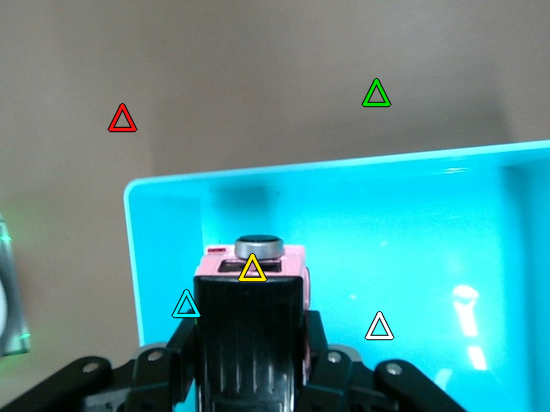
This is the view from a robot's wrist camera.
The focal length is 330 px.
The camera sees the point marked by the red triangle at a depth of 0.358 metres.
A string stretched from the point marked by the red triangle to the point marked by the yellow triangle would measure 0.303 metres.
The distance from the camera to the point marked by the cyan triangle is 0.289 metres.
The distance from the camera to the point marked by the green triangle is 0.290 metres.
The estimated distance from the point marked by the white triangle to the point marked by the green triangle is 0.211 metres.
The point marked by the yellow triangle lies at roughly 0.129 metres from the camera.
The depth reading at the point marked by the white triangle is 0.305 metres.
